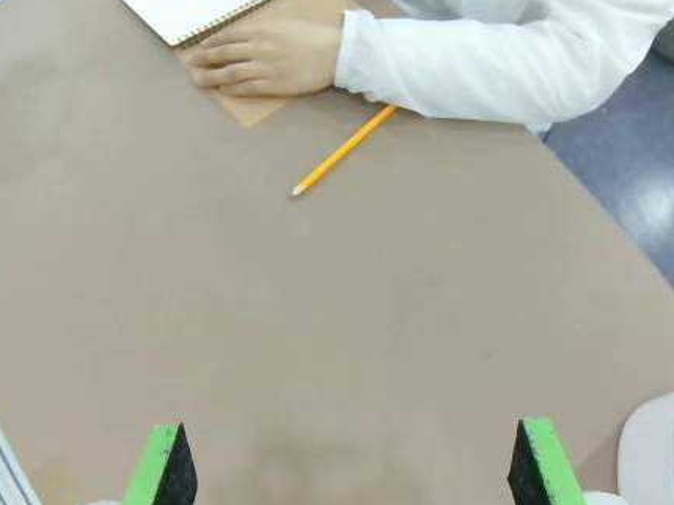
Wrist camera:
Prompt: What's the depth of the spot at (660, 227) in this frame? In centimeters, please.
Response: around 160 cm

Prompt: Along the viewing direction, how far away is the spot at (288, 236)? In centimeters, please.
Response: around 51 cm

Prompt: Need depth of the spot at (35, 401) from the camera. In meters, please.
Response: around 0.44 m

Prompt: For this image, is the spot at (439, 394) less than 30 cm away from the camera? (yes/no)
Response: no

